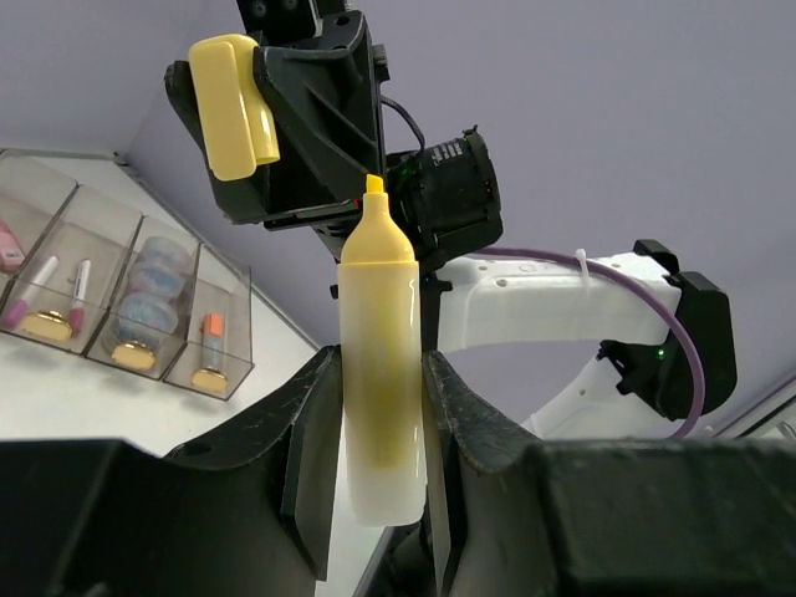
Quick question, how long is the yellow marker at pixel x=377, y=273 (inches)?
4.1 inches
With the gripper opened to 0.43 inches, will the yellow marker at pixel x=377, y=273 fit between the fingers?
no
